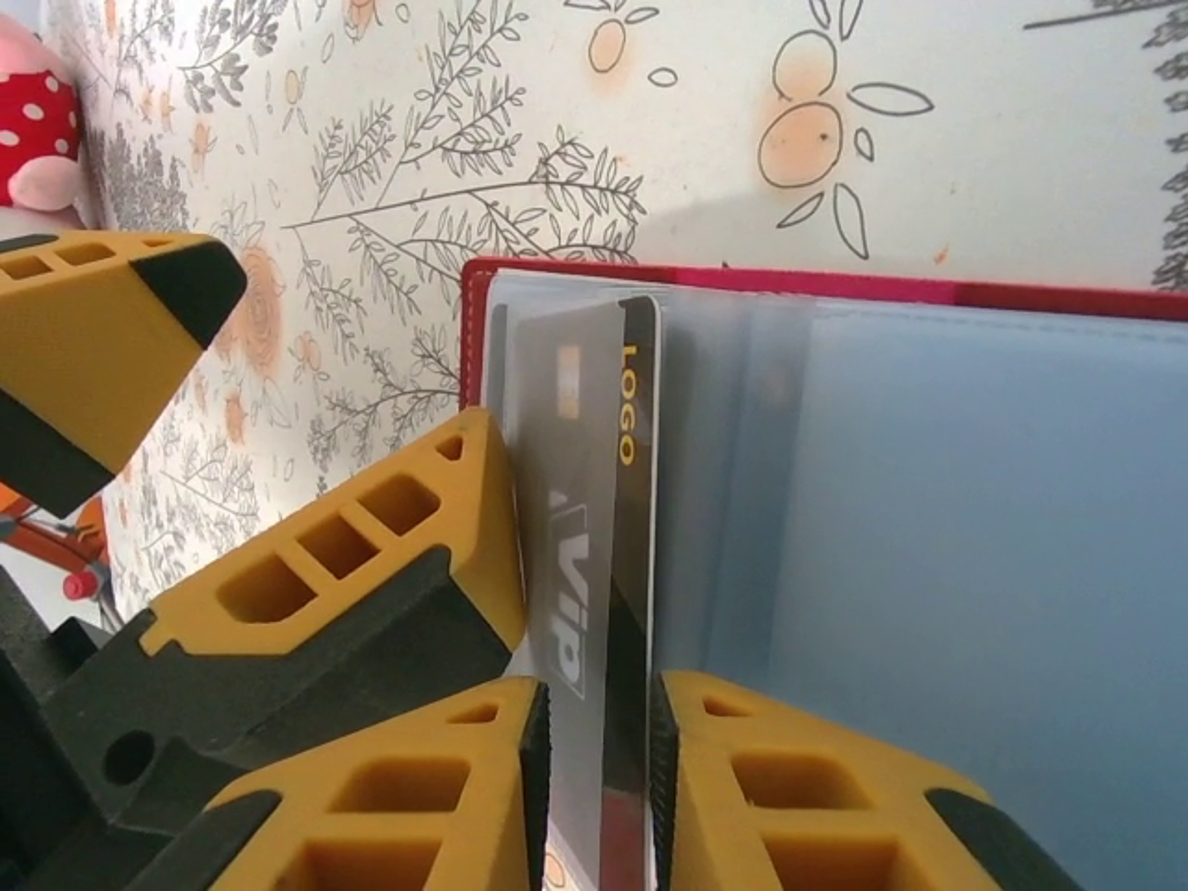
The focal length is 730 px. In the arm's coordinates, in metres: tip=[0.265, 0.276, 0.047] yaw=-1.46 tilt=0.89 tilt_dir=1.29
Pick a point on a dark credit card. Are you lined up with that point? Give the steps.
Dark credit card: at (594, 483)
Going straight down, the gripper lands at: (743, 644)
Offset right in the picture ≈ -0.015 m
Offset up in the picture ≈ 0.025 m
Picture right, in the arm's axes = (cos(yaw), sin(yaw)) = (cos(-1.46), sin(-1.46)) = (0.111, -0.994)
Picture up, in the arm's axes = (-sin(yaw), cos(yaw)) = (0.994, 0.111)
Move = offset right * picture right + offset up * picture up = -0.015 * (0.111, -0.994) + 0.025 * (0.994, 0.111) = (0.023, 0.018) m
Target = tip + move = (0.265, 0.276) + (0.023, 0.018) = (0.288, 0.294) m
Length of the move = sqrt(0.023^2 + 0.018^2) = 0.029 m
Lined up (within 0.02 m)? 0.029 >= 0.02, so no
